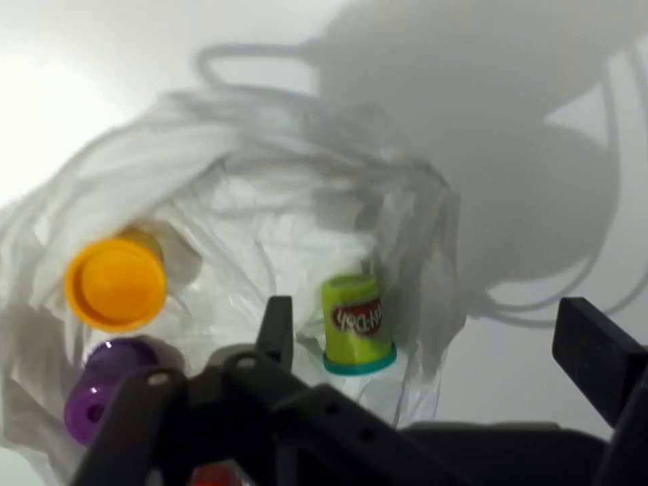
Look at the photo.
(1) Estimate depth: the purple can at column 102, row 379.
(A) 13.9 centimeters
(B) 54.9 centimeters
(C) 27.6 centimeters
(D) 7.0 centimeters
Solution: C
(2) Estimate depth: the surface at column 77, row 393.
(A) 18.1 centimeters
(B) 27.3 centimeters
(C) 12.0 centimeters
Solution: B
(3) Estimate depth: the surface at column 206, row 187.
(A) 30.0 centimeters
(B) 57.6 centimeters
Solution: A
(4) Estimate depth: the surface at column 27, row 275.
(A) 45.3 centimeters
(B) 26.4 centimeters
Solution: B
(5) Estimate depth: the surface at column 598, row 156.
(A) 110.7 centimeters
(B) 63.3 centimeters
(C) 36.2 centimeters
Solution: C
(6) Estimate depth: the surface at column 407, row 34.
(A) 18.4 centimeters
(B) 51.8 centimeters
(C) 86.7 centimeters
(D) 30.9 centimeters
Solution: D
